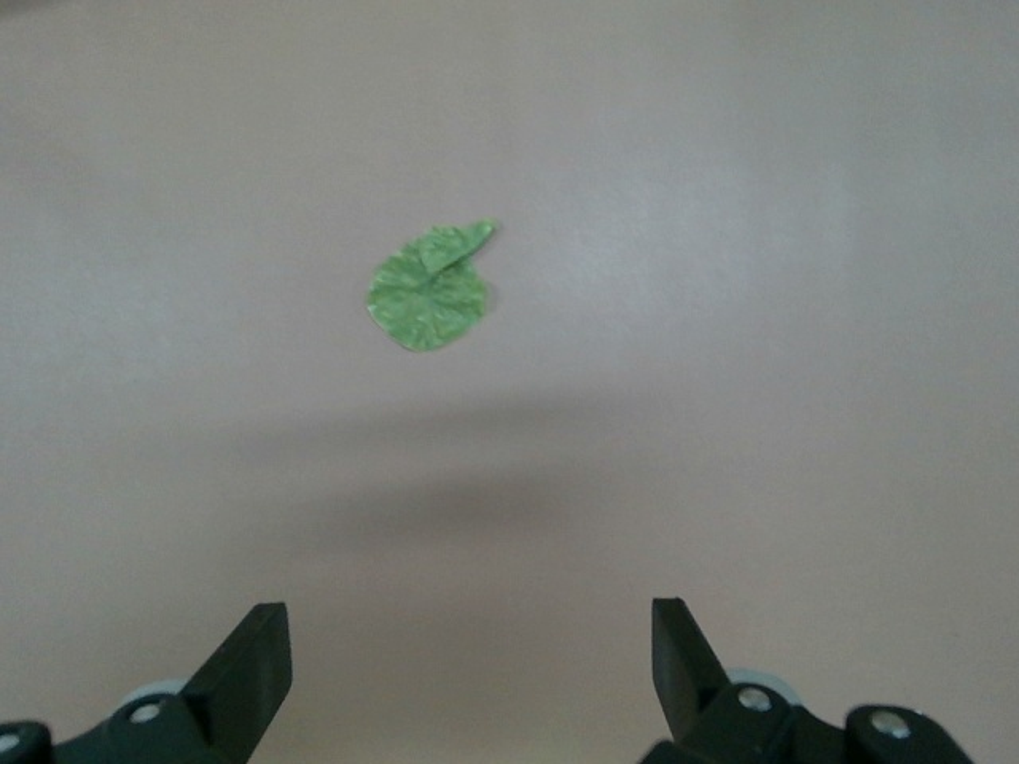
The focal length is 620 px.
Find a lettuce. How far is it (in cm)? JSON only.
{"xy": [432, 290], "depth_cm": 60.4}
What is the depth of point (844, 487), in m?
0.593
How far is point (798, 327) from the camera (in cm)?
58.1
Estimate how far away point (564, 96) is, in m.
0.577
